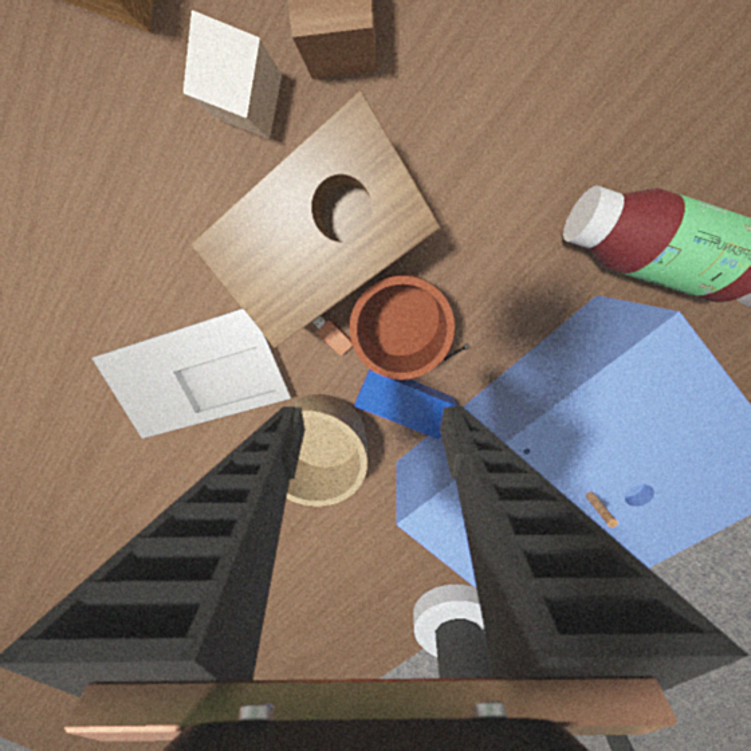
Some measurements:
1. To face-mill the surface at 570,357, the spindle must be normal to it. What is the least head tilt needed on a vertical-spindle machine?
about 90°
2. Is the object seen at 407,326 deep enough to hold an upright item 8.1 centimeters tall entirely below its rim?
no
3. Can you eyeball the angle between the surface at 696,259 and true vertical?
about 68°
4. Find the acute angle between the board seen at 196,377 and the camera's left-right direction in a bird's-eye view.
about 17°
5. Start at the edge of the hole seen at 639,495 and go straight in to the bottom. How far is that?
about 0.9 centimeters
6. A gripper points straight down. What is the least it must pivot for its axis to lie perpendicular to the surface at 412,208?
about 0°
